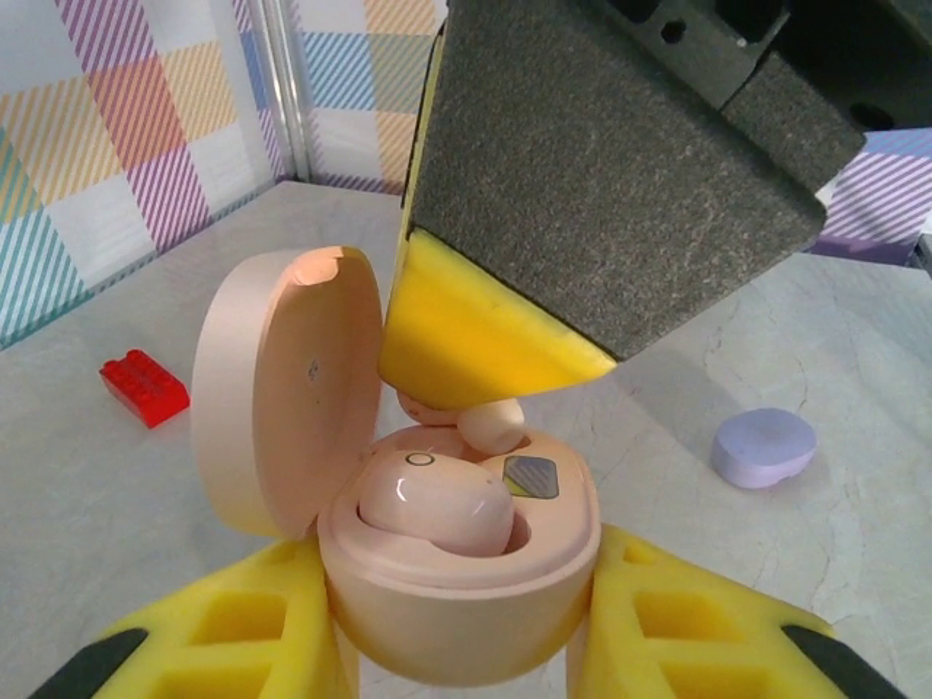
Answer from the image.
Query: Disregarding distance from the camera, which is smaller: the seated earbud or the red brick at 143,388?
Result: The seated earbud
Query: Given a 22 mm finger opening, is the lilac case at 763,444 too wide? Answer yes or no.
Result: Yes
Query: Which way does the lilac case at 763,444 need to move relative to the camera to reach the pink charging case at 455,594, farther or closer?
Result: Closer
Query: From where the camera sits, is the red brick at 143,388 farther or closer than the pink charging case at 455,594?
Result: Farther
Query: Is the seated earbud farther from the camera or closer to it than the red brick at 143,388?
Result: Closer
